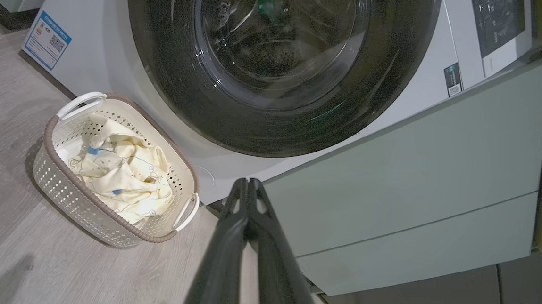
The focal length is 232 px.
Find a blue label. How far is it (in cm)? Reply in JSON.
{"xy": [47, 38], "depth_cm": 44.4}
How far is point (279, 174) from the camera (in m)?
0.595
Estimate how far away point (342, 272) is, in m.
0.918
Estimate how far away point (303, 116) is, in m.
0.448
